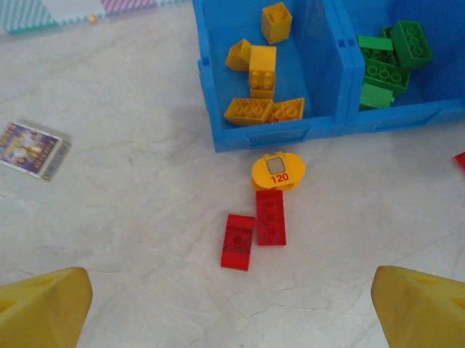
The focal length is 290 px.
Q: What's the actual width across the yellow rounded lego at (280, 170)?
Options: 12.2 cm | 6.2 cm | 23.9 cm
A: 6.2 cm
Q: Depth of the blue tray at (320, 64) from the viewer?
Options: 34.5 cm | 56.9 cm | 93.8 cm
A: 34.5 cm
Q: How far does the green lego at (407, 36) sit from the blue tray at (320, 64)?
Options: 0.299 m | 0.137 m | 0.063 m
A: 0.137 m
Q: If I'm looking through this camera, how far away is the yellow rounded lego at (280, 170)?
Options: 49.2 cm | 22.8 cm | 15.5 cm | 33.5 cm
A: 33.5 cm
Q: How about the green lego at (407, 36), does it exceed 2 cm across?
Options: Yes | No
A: Yes
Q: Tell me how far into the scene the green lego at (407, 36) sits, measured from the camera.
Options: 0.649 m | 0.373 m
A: 0.373 m
